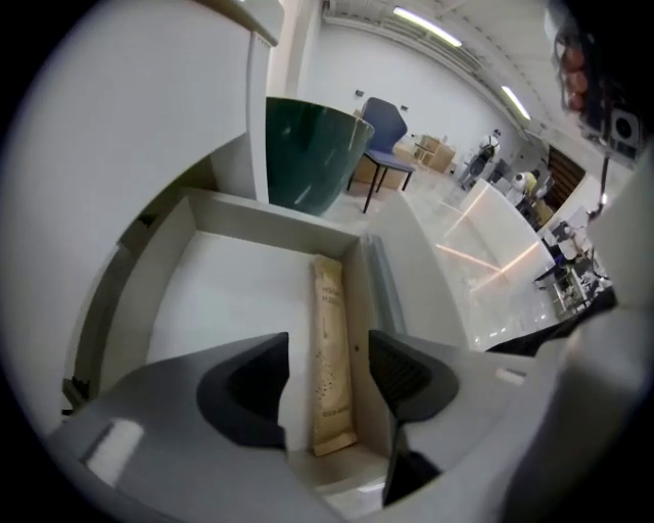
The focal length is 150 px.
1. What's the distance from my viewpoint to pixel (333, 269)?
~219 mm
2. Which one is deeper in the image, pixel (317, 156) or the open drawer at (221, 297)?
pixel (317, 156)
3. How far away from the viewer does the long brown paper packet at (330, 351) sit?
~161 mm
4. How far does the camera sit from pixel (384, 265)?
~163 mm
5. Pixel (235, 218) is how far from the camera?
~165 mm
